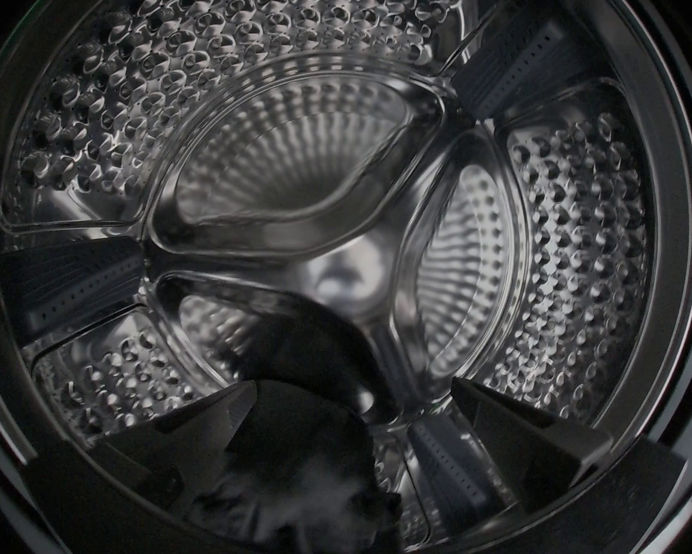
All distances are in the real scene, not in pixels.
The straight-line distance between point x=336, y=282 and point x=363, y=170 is 4 inches.
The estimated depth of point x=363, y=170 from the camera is 7 inches.
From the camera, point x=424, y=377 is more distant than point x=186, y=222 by 2 inches.
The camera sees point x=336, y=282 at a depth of 6 inches.
